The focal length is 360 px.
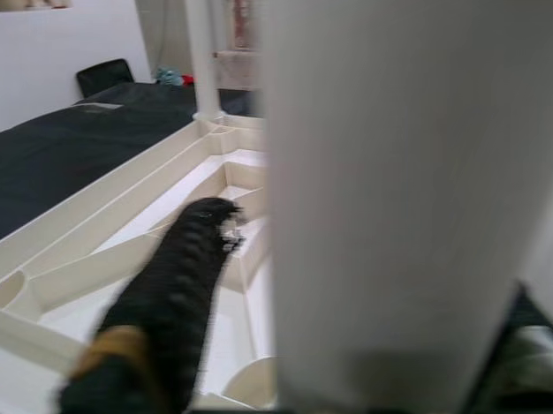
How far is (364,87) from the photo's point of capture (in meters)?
0.06

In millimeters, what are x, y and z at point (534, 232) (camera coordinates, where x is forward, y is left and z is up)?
(65, -47, -5)

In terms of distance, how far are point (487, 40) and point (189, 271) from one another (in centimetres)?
6.7

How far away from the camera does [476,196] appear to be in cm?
6.1

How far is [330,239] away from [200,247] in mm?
30

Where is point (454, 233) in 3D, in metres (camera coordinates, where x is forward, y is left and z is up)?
(0.064, -0.032, -0.005)

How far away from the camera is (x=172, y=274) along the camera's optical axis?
0.07m

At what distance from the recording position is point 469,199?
0.201 ft

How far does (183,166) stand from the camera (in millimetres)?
529

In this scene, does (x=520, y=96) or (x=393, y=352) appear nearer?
(x=520, y=96)

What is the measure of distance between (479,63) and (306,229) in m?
0.04

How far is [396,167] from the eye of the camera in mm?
61

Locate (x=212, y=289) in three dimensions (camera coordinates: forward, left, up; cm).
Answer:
(8.1, 1.4, -1.9)

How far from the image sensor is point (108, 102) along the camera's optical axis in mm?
866

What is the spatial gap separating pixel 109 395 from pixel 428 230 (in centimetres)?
6.3

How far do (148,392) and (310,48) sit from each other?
6.8 centimetres

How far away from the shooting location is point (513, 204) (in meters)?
0.06

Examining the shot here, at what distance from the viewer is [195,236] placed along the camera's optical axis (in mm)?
83
